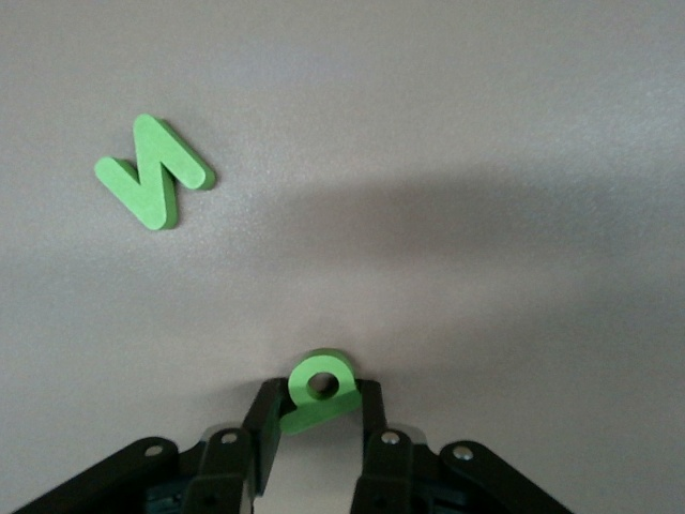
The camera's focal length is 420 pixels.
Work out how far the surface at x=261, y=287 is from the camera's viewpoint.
About 15.3 centimeters

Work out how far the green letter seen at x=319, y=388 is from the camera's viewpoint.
About 15.7 centimeters

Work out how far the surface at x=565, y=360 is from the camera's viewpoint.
About 15.1 centimeters

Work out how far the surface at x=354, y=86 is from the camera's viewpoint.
About 14.2 centimeters

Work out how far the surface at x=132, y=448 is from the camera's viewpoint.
About 11.0 centimeters

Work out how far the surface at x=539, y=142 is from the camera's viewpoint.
About 14.2 centimeters

